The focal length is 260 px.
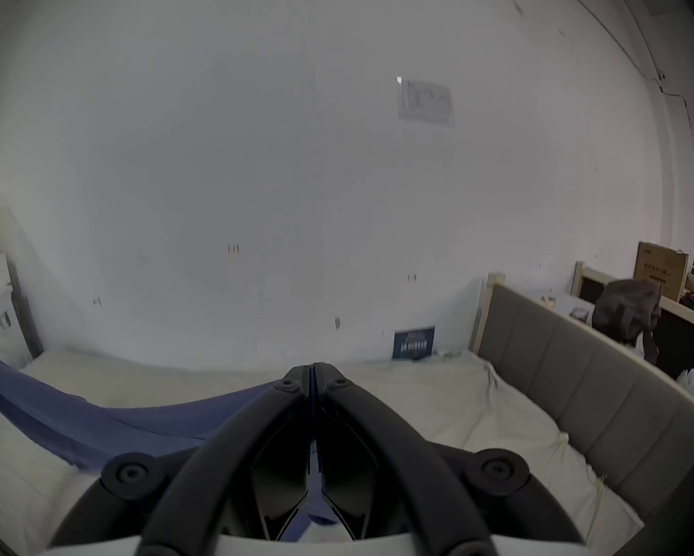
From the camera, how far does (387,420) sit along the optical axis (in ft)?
0.225

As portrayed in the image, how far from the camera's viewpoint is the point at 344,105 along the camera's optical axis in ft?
2.176

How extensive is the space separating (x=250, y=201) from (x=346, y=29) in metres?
0.671

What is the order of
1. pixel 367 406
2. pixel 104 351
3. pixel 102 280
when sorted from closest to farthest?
1. pixel 367 406
2. pixel 102 280
3. pixel 104 351

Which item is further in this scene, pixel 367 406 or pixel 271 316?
pixel 271 316

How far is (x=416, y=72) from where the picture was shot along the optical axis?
66.9 cm

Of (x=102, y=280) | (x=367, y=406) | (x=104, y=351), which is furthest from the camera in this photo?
(x=104, y=351)

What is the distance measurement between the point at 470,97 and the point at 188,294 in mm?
1222

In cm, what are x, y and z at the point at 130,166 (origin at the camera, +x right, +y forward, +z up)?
(-67.8, 55.9, 34.5)

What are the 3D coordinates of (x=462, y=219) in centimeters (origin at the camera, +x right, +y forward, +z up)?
(42.2, 85.9, 20.0)

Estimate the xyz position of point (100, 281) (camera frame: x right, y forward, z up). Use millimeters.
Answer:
(-886, 639, -38)

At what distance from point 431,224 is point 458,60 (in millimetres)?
658

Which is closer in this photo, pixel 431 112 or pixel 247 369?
pixel 431 112

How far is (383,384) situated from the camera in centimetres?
79.8

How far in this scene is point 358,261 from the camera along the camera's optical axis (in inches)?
32.30

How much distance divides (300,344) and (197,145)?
729 mm

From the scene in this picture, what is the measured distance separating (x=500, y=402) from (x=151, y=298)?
3.818ft

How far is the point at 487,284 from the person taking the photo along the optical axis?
90.2 centimetres

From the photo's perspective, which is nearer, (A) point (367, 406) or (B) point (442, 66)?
(A) point (367, 406)

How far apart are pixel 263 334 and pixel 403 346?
516mm

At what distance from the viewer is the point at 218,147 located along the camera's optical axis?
2.035ft

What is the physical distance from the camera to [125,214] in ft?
1.971

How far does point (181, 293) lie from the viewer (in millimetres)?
723
